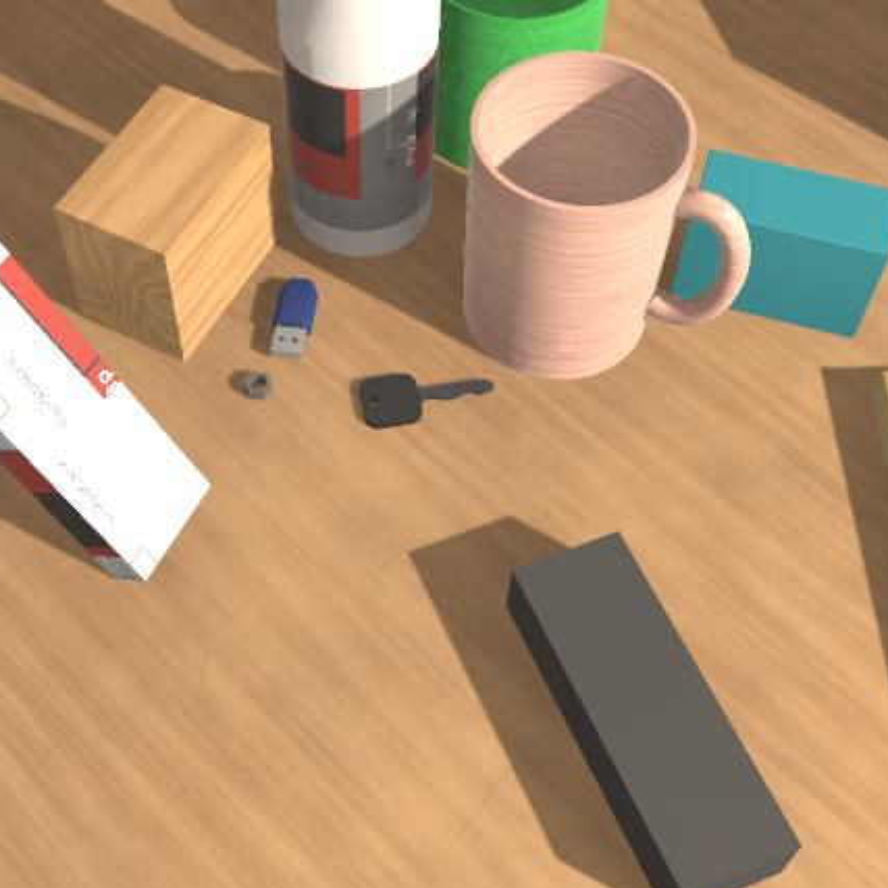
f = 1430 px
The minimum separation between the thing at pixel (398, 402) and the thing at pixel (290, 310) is 26 mm.
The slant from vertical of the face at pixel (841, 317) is 0°.
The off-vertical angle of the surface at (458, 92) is 1°.
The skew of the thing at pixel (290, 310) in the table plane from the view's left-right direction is 83°.
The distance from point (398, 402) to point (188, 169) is 115 mm.
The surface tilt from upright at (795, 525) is 90°.
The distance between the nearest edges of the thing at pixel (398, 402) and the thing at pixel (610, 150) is 11 mm.
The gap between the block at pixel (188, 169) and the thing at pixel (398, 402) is 66 mm.
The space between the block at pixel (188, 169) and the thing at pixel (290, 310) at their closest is 17 mm.
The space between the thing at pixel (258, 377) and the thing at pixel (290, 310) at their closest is 10 mm.
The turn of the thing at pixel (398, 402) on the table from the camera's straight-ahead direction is 75°.
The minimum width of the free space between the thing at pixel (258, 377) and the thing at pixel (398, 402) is 33 mm.
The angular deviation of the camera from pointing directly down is 34°.
